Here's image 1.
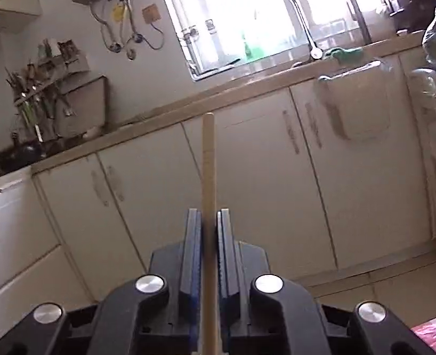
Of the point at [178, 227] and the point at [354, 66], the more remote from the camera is the point at [178, 227].
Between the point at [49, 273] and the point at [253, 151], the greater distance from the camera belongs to the point at [49, 273].
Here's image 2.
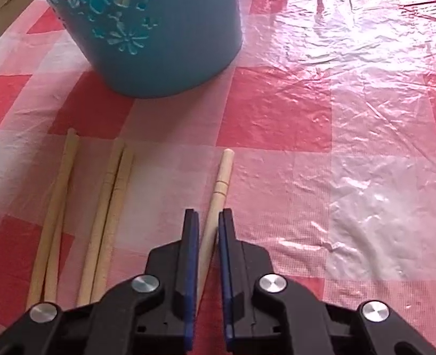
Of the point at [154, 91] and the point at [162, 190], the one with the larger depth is the point at [154, 91].
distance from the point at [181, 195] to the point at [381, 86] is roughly 11.7 cm
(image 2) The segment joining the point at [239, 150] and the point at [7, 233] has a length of 13.2 cm.
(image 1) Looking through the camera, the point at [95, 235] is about 130.1 cm away.
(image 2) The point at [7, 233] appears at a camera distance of 15.0 cm.
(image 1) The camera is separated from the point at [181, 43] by 151.8 cm.
